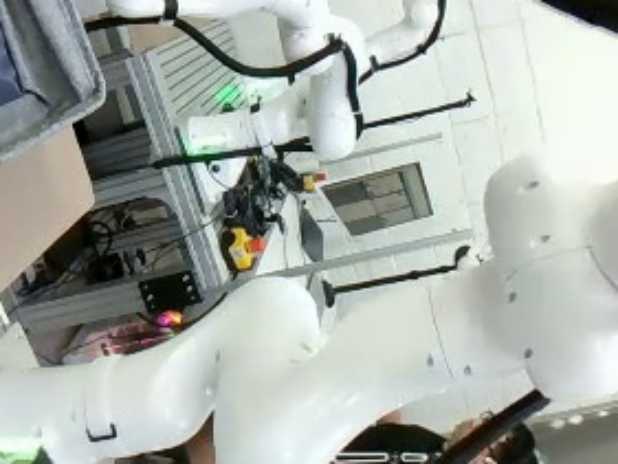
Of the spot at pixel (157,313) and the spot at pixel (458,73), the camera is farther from the spot at pixel (458,73).
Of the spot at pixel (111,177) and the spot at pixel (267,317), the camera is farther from the spot at pixel (111,177).
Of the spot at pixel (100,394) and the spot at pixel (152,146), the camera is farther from the spot at pixel (152,146).
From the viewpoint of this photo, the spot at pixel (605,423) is 3.72 m away.
